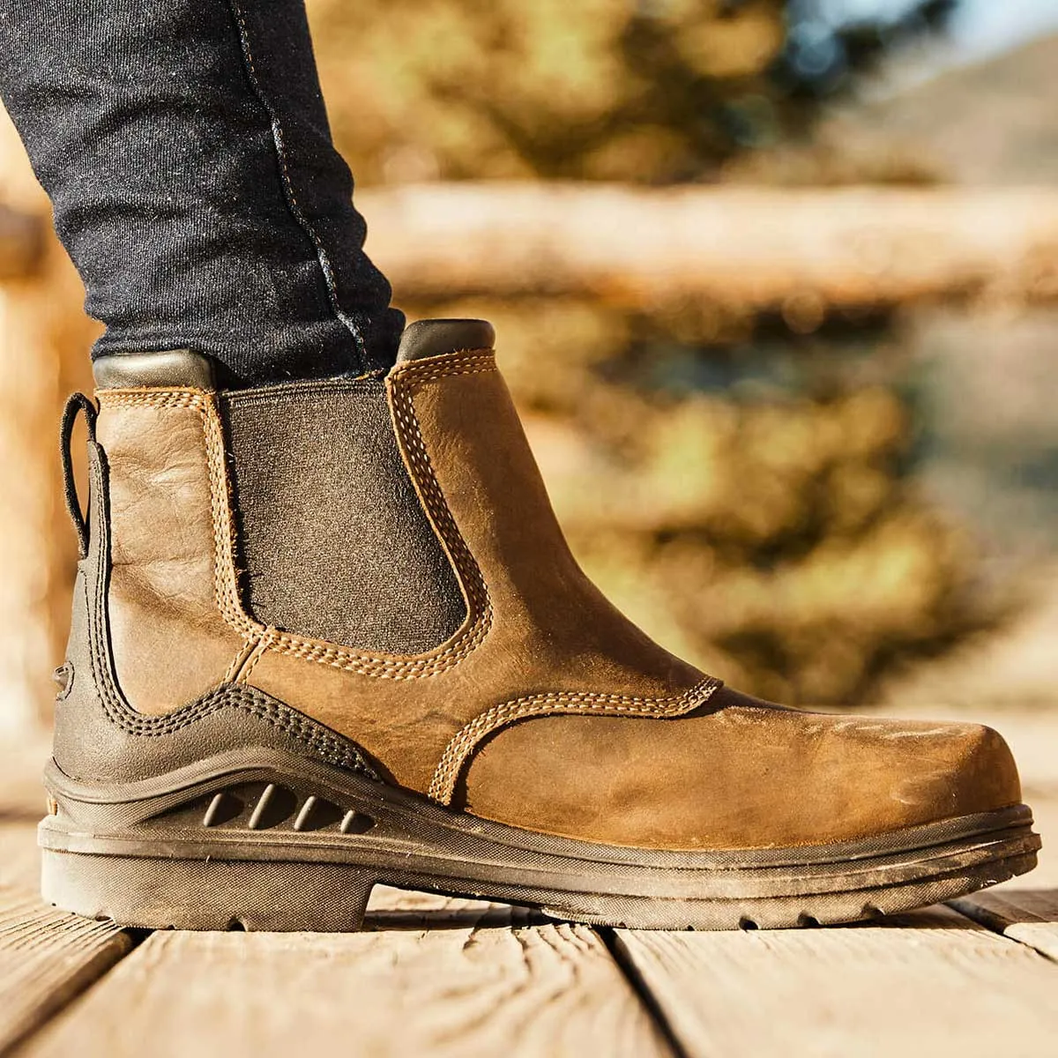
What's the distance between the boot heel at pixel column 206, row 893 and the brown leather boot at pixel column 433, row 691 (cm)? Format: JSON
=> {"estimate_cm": 8.9}
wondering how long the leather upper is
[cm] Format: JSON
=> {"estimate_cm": 28.8}
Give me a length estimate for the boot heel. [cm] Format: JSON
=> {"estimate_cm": 9.6}
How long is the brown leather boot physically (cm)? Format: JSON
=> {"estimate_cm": 29.6}
